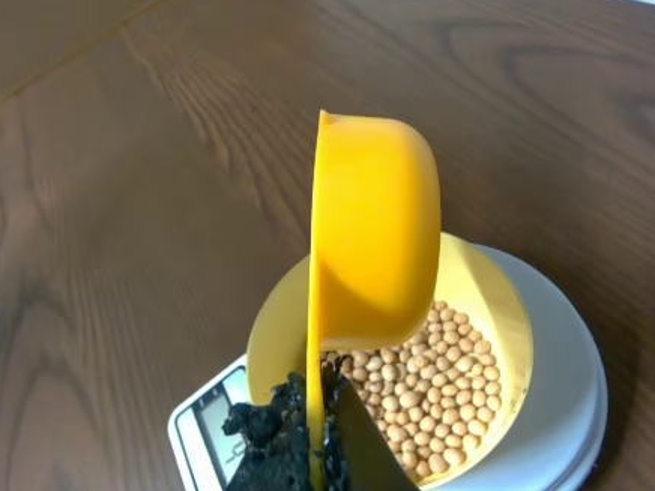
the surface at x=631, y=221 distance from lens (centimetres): 29
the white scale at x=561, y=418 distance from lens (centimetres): 21
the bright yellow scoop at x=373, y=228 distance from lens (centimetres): 11
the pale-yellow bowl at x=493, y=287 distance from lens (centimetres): 21
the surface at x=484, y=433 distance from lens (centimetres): 21
